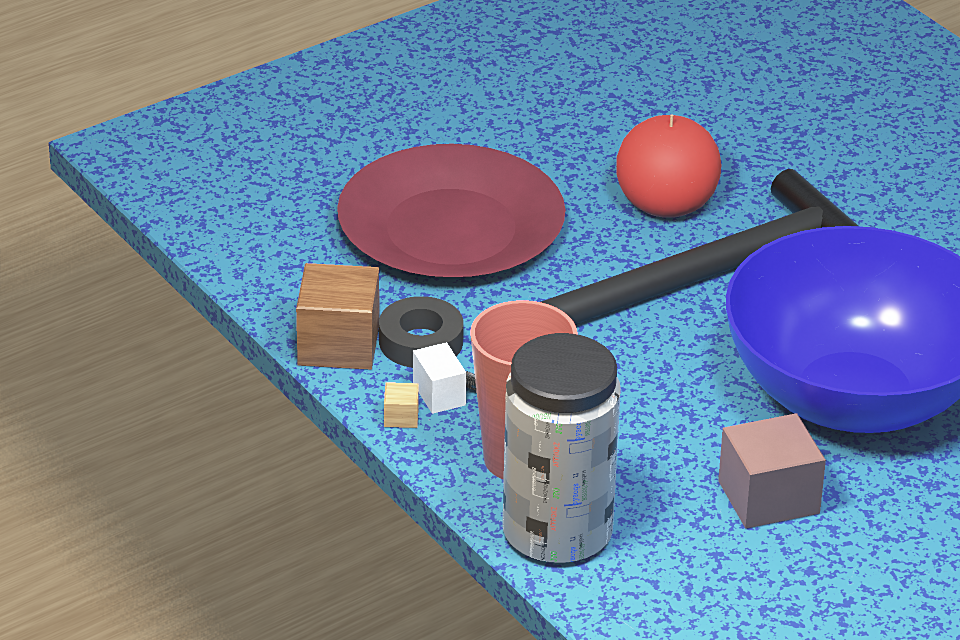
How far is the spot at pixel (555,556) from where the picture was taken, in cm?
About 212 centimetres
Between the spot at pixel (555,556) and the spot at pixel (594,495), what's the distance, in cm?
About 6 centimetres
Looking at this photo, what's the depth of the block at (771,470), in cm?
About 213 centimetres
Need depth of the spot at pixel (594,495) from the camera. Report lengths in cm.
About 210 centimetres
